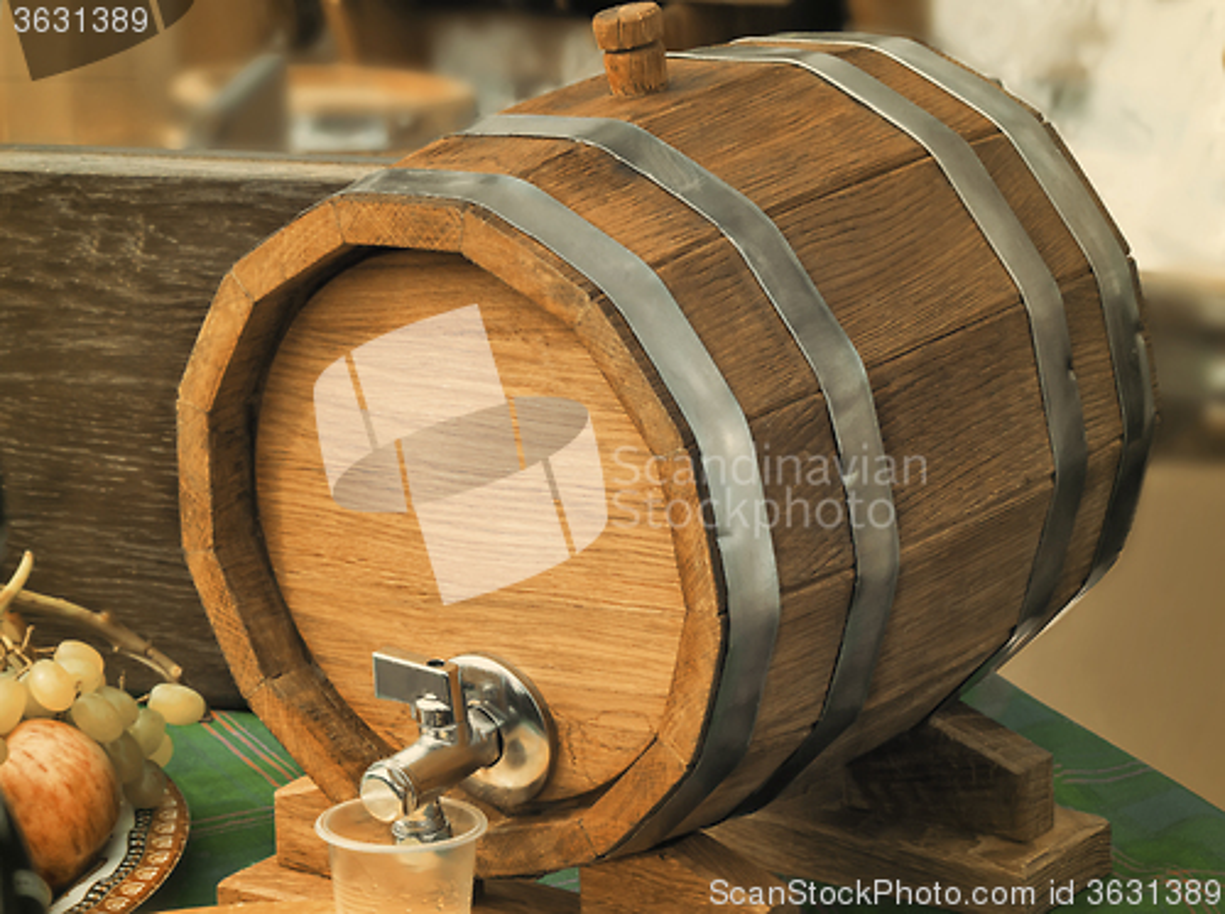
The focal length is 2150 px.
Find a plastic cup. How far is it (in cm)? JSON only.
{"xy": [400, 866], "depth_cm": 78.8}
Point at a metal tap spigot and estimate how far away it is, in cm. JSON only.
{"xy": [456, 741], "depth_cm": 85.1}
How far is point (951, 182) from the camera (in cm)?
90.0
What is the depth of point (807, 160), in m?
0.872
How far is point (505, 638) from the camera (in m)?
0.885
